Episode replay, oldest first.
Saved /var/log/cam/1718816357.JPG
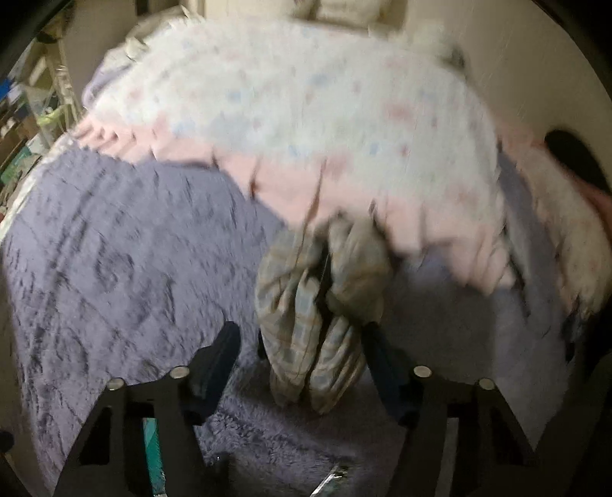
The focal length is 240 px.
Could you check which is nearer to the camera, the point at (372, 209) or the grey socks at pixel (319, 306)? grey socks at pixel (319, 306)
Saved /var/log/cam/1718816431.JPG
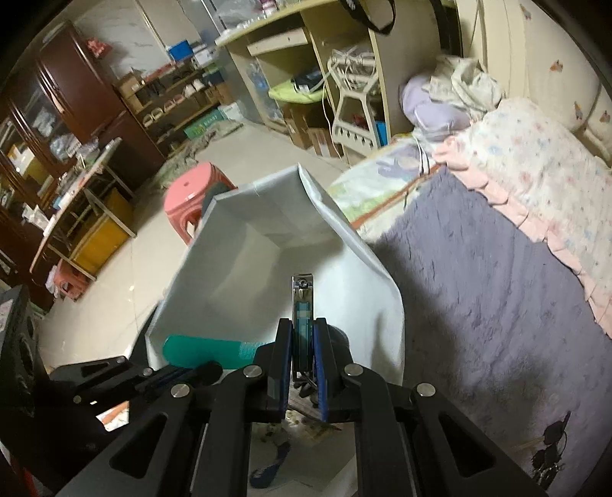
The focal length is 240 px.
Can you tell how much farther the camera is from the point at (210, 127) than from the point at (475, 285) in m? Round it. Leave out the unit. 1.32
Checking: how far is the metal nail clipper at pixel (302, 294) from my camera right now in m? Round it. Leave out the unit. 0.12
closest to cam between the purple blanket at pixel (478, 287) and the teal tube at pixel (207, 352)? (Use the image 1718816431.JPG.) teal tube
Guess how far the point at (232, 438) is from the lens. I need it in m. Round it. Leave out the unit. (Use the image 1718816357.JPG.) 0.10
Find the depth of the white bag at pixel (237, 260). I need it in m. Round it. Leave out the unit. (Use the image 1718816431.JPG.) 0.29
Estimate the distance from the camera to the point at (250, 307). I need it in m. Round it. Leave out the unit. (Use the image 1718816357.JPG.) 0.14
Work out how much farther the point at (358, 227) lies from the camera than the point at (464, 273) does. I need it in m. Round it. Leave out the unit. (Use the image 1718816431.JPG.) 0.08
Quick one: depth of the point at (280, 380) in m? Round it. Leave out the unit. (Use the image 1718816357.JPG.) 0.10
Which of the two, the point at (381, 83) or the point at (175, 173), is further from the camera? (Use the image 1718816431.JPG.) point at (175, 173)
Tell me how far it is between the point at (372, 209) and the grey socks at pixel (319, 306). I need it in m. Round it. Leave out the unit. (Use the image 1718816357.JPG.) 0.09
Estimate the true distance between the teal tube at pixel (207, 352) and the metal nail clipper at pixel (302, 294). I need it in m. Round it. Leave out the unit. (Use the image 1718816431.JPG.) 0.08
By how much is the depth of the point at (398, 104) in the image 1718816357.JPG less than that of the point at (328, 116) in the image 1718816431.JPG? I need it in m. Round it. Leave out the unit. 0.56
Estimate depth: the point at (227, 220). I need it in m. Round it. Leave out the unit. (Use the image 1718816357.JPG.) 0.17
